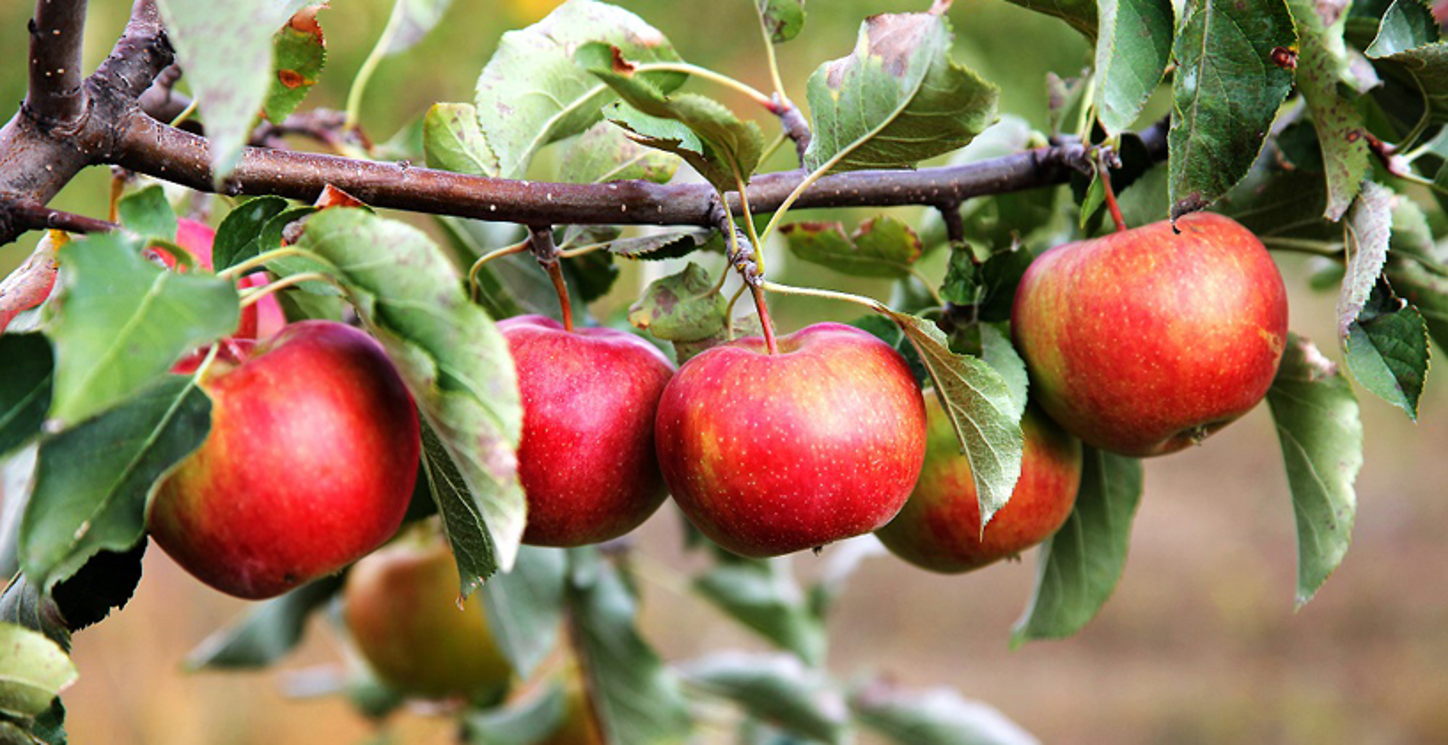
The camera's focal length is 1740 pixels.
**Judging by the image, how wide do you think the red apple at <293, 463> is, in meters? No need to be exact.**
0.08 m

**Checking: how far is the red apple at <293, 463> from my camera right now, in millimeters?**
448 mm

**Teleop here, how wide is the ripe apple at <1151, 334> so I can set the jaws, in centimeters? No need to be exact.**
8 cm

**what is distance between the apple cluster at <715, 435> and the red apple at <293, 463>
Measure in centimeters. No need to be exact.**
11 cm

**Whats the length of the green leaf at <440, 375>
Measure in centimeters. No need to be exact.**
9 cm

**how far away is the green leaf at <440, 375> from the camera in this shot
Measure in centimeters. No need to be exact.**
43 cm

